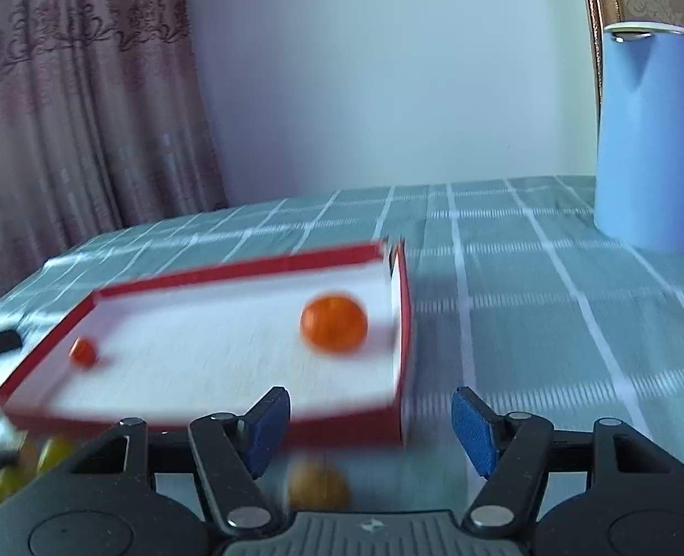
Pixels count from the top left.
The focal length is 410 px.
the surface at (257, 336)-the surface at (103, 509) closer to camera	the surface at (103, 509)
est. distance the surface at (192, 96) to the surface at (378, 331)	135.2cm
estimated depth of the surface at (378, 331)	29.1cm
